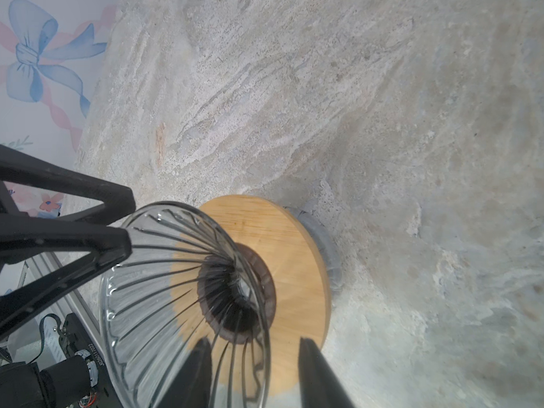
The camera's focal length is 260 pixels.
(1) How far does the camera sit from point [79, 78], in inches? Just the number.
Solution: 18.5
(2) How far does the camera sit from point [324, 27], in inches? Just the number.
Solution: 10.0
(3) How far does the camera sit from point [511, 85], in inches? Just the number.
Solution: 7.6
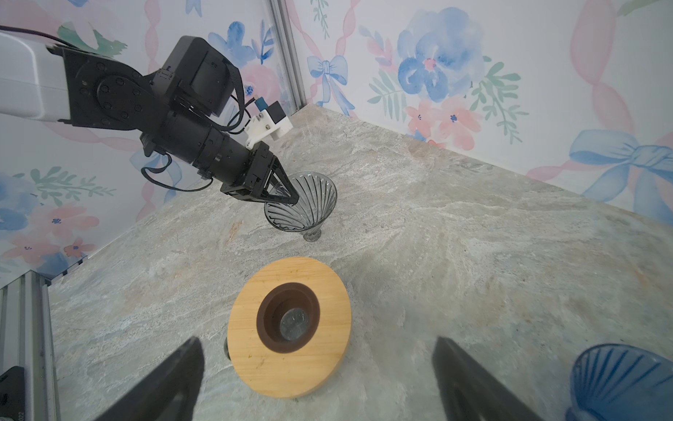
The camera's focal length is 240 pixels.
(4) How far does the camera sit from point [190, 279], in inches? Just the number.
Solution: 15.4
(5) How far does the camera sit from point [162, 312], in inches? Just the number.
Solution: 14.1
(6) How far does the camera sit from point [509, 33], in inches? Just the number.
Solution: 14.0
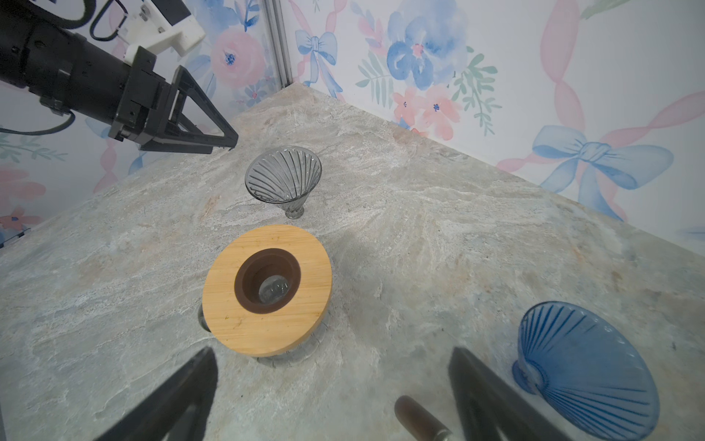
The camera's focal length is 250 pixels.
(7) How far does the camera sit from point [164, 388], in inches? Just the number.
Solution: 2.9
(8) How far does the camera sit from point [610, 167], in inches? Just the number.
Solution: 13.9
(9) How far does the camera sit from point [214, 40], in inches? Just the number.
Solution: 22.2
